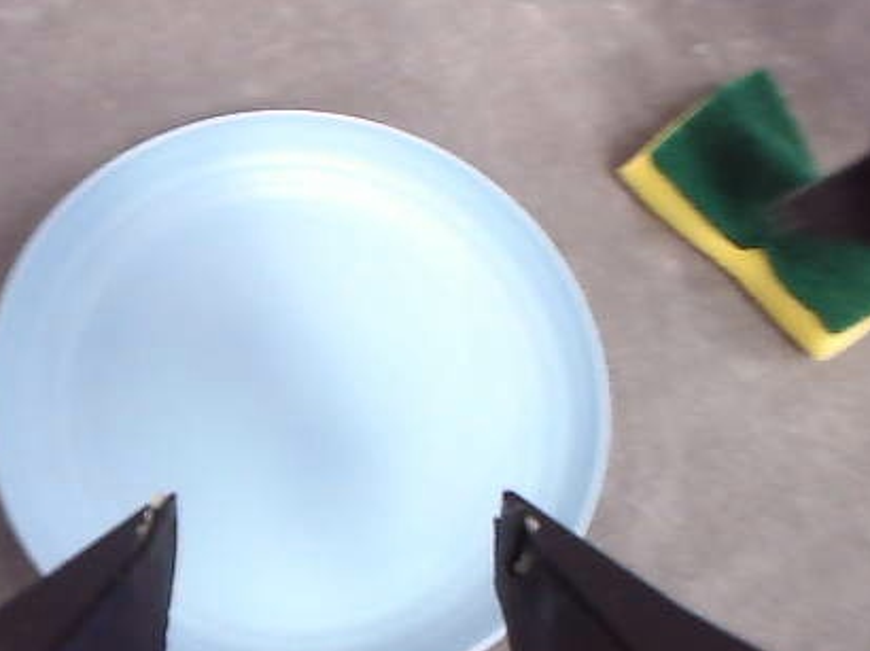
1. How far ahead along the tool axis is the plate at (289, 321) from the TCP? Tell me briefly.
About 20.3 centimetres.
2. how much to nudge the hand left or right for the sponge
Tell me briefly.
Estimate: 14.5 centimetres right.
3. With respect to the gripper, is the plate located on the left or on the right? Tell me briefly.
Left, judging by the image.
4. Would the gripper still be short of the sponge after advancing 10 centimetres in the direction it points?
yes
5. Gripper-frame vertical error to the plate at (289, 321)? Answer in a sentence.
Shift 4.3 centimetres down.
